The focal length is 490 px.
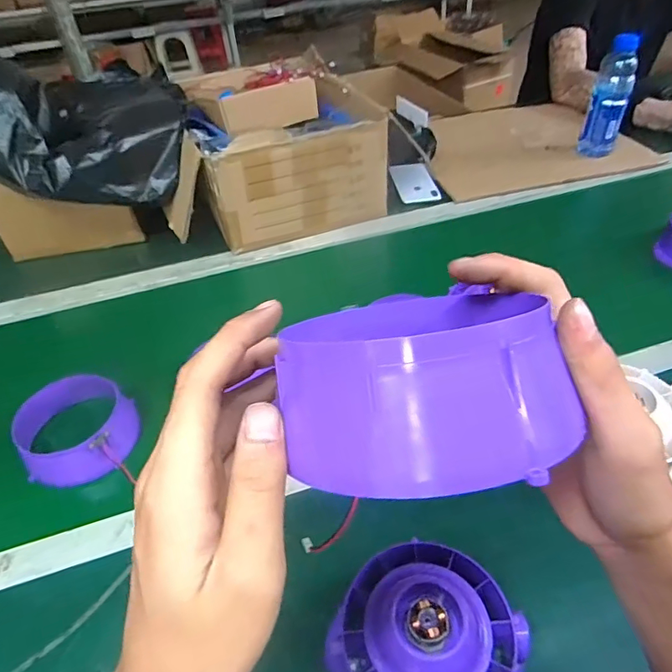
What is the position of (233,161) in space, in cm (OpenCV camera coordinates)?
(-15.0, -25.4, 73.0)

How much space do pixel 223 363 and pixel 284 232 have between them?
66.8cm

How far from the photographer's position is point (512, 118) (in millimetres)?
1244

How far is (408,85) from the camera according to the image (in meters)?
1.714

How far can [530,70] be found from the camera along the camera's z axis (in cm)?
156.8

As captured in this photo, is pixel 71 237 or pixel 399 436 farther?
pixel 71 237

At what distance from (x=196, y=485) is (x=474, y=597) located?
0.291 metres

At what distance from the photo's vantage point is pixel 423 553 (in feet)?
1.311

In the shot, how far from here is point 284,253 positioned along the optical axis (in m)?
0.847

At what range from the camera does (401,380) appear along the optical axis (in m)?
0.183

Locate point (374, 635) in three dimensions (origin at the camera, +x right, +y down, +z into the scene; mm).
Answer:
(29, 222, 354)

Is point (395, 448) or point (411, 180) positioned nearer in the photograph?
point (395, 448)

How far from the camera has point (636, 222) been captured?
4.506 feet

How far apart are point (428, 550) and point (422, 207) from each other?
2.150ft

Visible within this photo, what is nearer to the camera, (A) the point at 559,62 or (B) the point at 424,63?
(A) the point at 559,62

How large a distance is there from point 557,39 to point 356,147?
822 millimetres

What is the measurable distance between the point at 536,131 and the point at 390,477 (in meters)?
1.169

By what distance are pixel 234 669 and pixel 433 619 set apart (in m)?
0.230

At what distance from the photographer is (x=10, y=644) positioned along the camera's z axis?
0.410m

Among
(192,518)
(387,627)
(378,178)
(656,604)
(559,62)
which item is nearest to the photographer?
(192,518)

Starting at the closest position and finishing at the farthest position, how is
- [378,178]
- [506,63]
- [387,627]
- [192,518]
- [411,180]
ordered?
[192,518] → [387,627] → [378,178] → [411,180] → [506,63]

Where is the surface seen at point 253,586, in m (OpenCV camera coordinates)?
(-0.028, 0.085, 0.164)

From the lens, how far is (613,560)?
228mm
